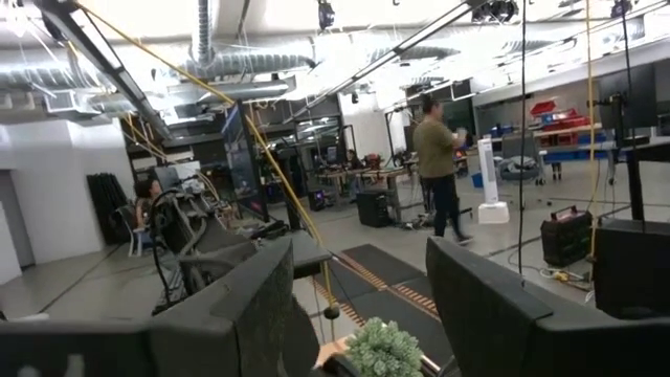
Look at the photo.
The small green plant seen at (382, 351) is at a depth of 0.57 m.
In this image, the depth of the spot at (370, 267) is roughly 3.59 m.
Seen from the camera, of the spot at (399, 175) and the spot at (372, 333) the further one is the spot at (399, 175).
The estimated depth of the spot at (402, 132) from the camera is 5.50 m.
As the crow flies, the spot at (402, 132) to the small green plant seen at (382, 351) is 5.19 m.
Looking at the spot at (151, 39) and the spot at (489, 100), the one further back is the spot at (489, 100).
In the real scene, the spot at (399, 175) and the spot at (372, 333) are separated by 4.78 m, point to point.
